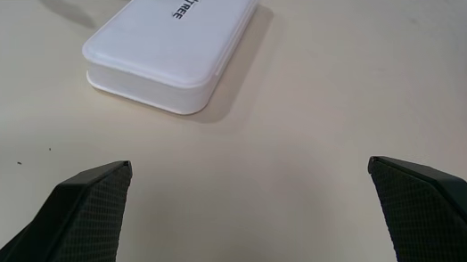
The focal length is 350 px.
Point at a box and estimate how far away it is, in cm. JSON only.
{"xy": [161, 54], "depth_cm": 20.1}
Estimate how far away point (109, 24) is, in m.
0.213
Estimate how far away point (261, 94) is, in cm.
24.1
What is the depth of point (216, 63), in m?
0.207
